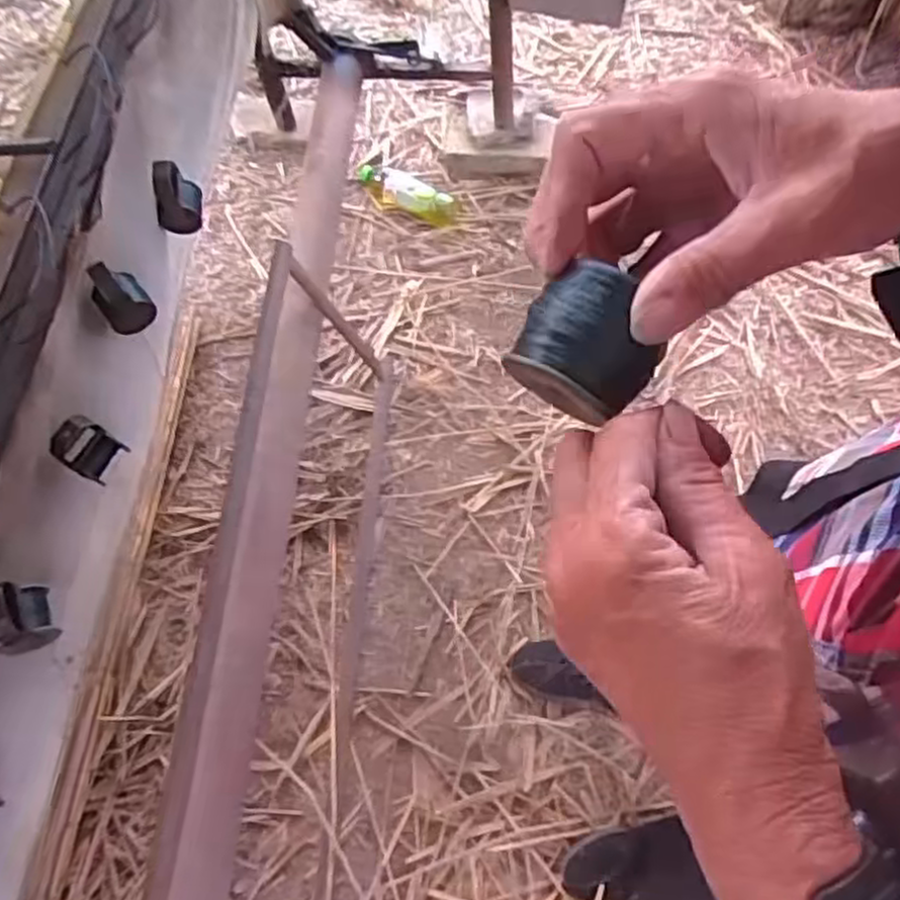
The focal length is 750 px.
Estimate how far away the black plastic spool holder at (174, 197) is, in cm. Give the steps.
Opposite edges: (171, 161), (180, 235)
Actual size ~ 8.4 cm
Apparent size = sqrt((180 - 171)**2 + (235 - 161)**2) = 75 px
Depth = focal length * actual size / apparent size = 750 * 8.4 / 75 = 84.0 cm
